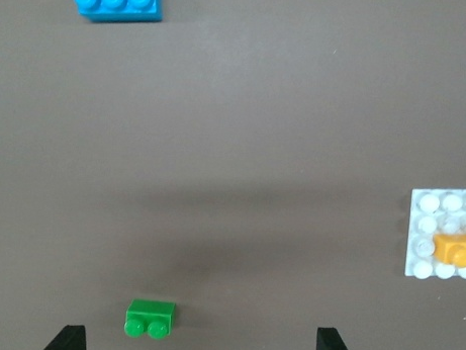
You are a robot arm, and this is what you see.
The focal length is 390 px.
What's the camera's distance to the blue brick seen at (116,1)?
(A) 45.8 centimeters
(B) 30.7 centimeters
A
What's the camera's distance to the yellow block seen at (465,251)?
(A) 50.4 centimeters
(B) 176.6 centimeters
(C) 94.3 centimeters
A
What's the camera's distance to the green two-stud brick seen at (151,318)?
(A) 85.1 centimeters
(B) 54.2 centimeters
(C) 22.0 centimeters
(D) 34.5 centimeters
B
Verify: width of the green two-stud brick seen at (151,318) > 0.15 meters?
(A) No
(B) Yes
A
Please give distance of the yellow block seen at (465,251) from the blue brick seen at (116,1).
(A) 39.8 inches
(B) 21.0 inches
B
